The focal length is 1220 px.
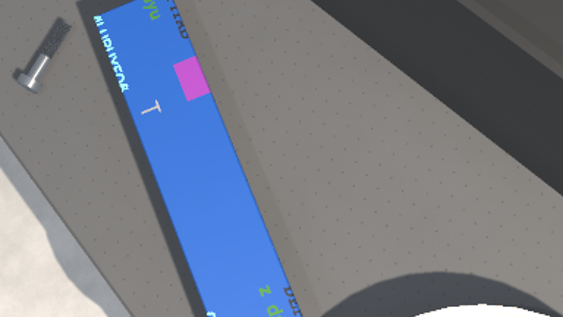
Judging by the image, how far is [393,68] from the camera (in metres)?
0.739

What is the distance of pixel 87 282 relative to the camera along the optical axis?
4.655ft

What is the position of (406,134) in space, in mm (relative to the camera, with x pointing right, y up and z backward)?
(74, 15, -730)

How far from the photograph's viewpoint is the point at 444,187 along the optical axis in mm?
721

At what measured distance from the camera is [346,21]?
734 millimetres

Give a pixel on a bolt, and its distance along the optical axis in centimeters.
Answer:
[44, 59], 74.5 centimeters

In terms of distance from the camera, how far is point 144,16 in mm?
718

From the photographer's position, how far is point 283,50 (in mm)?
747

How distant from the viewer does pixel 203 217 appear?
27.09 inches

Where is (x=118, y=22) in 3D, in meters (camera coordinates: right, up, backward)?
(-0.097, 0.081, -0.718)

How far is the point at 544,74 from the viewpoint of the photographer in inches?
22.35
